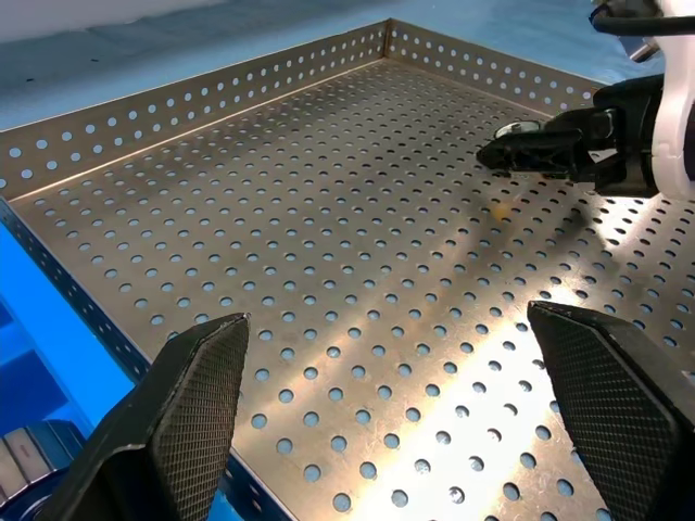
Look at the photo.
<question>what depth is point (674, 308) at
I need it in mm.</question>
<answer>Looks like 258 mm.</answer>
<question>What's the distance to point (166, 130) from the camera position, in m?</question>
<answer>About 0.352 m.</answer>
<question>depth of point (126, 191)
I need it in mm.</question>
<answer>I'd estimate 305 mm.</answer>
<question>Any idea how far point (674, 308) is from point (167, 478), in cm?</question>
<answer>Around 29.8 cm.</answer>
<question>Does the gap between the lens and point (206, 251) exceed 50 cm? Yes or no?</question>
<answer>no</answer>
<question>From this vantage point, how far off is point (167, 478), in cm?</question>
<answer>Close to 6.3 cm.</answer>
